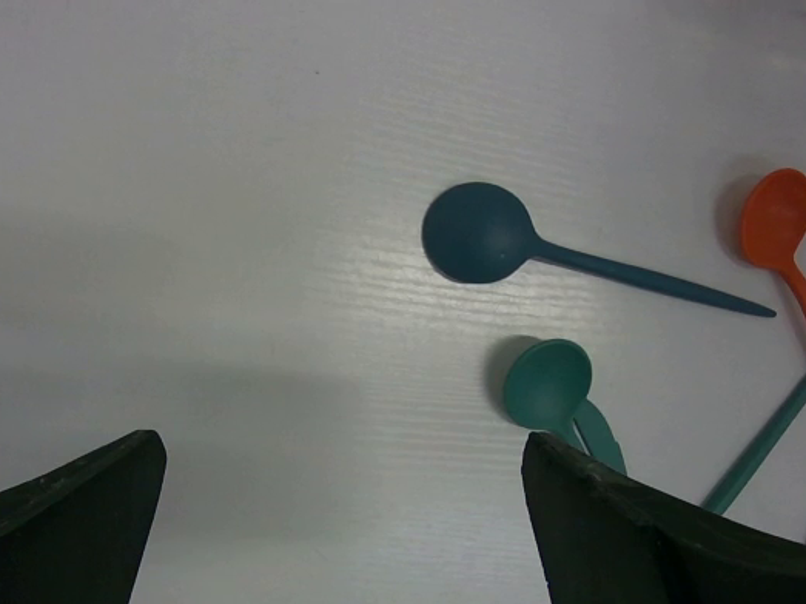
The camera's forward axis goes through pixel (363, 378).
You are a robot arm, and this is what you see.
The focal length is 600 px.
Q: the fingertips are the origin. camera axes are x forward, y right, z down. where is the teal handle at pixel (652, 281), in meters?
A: [0.116, 0.134, -0.059]
